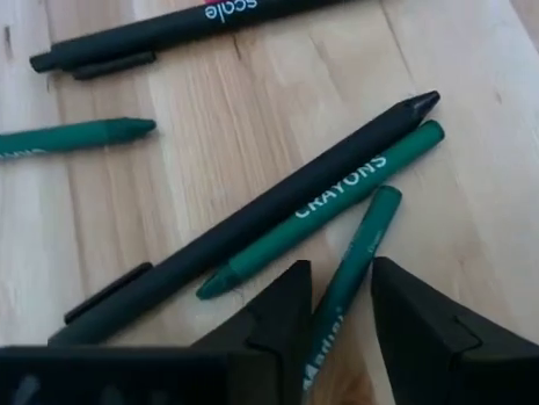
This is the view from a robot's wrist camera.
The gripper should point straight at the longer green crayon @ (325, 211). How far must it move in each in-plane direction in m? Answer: left: 0.006; up: 0.018
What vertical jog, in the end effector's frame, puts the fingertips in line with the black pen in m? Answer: up: 0.015
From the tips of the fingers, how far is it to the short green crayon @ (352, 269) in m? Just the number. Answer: 0.004
